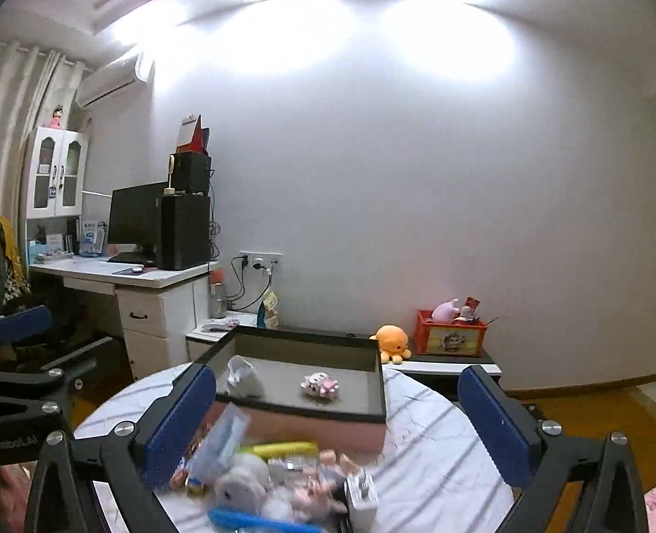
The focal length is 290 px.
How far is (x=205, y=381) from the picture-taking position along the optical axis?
0.096 m

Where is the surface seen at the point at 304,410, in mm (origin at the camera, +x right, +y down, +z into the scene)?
(-27, 159, 295)

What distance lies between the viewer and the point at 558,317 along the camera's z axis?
131.6 centimetres

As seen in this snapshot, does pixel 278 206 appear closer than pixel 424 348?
No

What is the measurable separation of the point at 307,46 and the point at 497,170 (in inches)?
49.34

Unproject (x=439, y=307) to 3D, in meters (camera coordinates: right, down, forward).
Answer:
(0.529, 0.190, 1.296)

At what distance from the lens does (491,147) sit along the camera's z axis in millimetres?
1267

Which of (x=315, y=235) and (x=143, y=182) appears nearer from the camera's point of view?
(x=315, y=235)

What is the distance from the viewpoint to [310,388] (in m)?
0.401

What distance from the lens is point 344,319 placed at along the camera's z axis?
1.497m

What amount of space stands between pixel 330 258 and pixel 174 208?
807mm

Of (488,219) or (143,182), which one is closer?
(488,219)

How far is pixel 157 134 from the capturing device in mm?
1526

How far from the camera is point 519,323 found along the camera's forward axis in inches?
53.66

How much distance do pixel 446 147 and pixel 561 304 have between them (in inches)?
44.51

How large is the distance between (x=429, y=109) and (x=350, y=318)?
117.9cm

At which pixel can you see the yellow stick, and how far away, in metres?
(284, 448), 0.273 metres

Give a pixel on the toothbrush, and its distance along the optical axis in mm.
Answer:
(266, 525), 160 mm

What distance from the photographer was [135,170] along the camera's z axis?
1580 millimetres
